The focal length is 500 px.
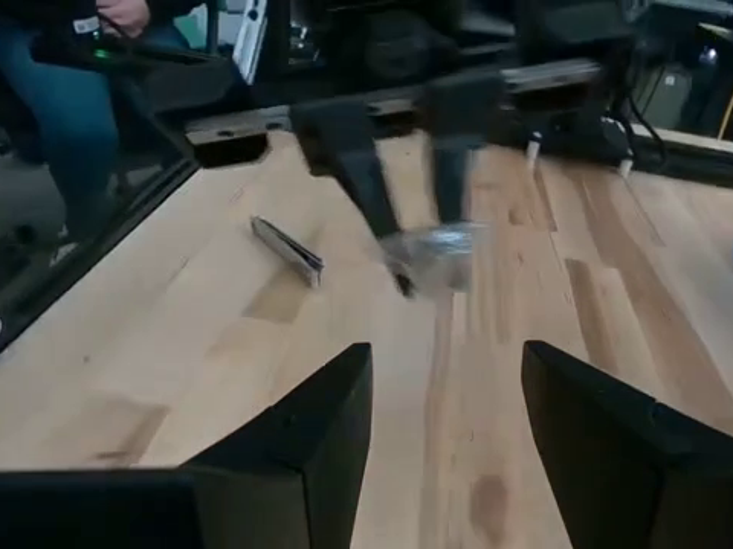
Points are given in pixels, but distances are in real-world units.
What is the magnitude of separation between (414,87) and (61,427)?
213 millimetres

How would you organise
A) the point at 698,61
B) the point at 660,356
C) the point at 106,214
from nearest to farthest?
1. the point at 660,356
2. the point at 106,214
3. the point at 698,61

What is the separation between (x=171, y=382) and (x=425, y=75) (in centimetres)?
19.1

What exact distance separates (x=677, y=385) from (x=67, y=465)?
32.3 centimetres

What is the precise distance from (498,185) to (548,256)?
0.121 m

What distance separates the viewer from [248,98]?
192 mm

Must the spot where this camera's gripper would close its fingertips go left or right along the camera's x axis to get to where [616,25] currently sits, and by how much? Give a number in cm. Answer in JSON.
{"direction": "right", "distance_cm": 7.1}

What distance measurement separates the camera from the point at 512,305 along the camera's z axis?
0.331 meters

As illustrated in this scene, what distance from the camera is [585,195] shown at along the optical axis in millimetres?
481

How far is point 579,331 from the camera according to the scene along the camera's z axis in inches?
12.50

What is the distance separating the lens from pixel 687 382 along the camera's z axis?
289 millimetres

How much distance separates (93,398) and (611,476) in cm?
24.4

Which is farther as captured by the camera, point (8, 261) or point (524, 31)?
point (8, 261)

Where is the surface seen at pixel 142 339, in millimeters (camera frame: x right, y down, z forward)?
(-120, 35, 278)

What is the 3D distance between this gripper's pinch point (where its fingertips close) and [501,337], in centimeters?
20.9

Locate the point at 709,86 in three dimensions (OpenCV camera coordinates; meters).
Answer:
(1.602, -0.883, 2.162)

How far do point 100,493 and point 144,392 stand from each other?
0.237 meters

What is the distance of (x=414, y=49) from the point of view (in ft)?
0.607

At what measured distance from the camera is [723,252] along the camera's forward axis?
421 mm

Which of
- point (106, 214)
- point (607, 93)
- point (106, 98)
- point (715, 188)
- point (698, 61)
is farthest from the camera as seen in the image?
point (698, 61)

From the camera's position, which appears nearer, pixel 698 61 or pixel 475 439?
pixel 475 439

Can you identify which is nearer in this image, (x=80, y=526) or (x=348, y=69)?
(x=80, y=526)

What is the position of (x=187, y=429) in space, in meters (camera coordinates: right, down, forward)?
(-0.083, 0.072, 0.237)

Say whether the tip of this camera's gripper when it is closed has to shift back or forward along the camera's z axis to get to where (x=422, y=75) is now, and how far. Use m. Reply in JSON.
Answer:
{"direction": "forward", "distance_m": 0.080}

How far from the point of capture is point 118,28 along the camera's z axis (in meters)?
0.646

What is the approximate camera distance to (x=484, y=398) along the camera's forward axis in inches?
10.48

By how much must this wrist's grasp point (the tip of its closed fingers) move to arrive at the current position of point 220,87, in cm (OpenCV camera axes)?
(-7.2, -8.5, 7.3)
